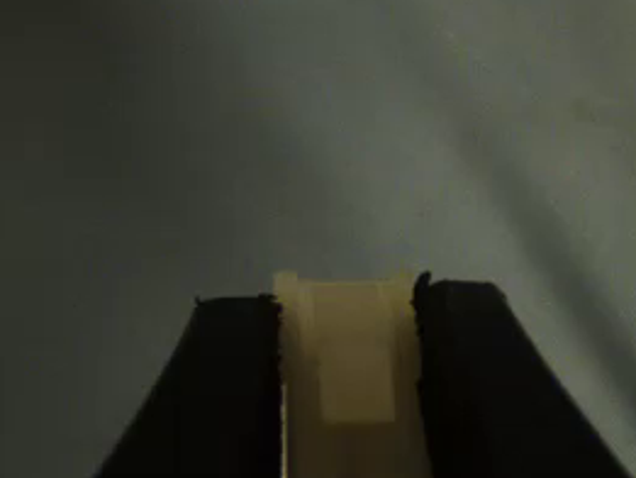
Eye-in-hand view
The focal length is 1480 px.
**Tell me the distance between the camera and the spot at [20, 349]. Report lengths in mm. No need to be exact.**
238mm.

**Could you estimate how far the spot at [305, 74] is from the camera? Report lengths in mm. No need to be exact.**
225mm.

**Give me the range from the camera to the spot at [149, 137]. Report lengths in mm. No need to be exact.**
224mm.

